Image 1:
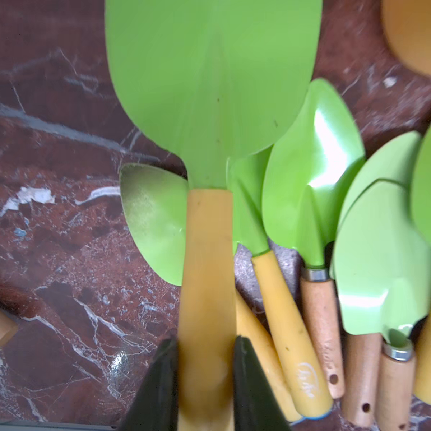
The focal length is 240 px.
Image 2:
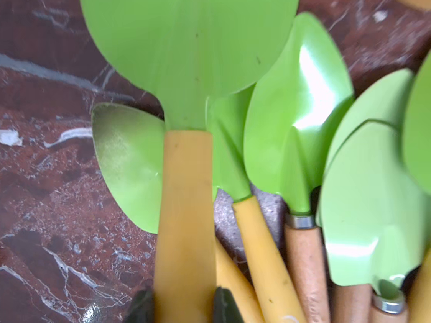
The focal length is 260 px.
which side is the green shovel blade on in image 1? right
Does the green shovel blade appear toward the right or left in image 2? right
